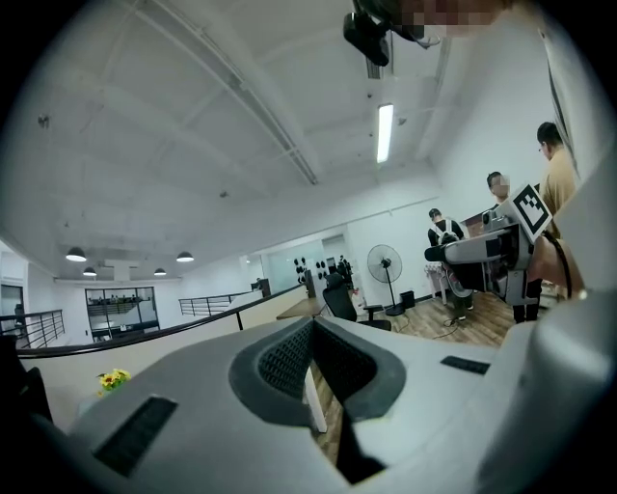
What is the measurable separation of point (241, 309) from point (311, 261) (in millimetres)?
4234

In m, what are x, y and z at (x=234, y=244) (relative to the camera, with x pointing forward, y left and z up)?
(4.354, 2.427, 0.021)

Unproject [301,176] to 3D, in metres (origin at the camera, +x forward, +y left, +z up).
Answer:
(3.506, 0.241, 1.764)

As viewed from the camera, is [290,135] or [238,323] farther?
[290,135]

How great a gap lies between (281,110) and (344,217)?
2.45m

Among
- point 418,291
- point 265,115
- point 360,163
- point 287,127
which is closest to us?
point 265,115

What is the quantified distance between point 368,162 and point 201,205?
15.349 feet

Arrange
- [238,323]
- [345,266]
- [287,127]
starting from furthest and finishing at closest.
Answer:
[345,266] > [287,127] > [238,323]

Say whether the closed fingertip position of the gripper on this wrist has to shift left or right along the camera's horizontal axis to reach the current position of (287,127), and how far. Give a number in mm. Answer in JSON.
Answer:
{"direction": "left", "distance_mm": 362}

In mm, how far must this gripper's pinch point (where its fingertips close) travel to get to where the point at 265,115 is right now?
2541

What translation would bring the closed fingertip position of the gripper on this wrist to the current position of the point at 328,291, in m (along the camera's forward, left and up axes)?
(1.481, -0.189, -0.472)

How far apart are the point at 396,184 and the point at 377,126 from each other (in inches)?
68.88

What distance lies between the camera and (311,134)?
7.442ft

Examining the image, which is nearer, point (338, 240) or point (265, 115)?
point (265, 115)

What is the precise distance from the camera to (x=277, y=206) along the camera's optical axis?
392.7 centimetres

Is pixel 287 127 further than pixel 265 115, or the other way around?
pixel 287 127

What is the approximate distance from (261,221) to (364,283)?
125.87 inches

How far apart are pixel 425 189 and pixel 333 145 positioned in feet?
7.60

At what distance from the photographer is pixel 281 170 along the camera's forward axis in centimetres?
316.1

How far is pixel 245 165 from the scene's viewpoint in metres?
2.73

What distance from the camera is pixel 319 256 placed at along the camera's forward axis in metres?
5.47

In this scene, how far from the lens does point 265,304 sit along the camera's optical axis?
174.4 cm

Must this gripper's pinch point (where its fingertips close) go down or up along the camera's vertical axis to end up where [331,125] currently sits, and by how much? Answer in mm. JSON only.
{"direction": "up", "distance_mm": 2142}

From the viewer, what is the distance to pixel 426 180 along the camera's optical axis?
272.5cm

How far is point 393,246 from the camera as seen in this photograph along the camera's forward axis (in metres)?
2.96

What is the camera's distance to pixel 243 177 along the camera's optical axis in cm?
293.3

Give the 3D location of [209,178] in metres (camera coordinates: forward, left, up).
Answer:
(2.758, 2.291, 1.506)
